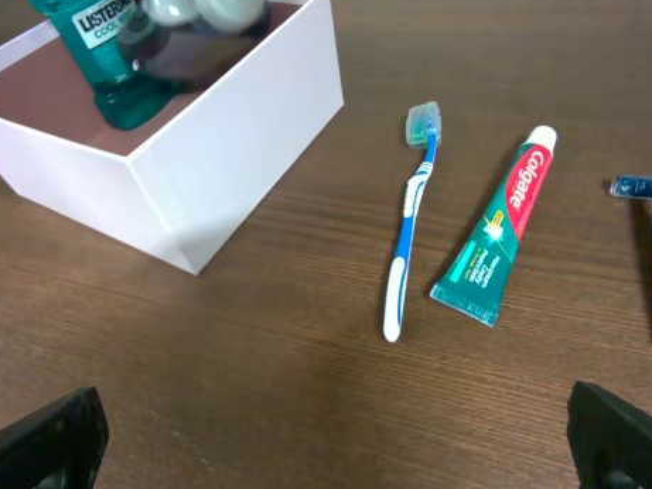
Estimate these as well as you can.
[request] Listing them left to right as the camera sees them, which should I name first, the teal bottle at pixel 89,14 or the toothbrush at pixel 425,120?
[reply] The teal bottle.
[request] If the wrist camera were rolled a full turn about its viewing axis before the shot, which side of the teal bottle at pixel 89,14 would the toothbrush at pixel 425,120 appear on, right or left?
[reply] Right.
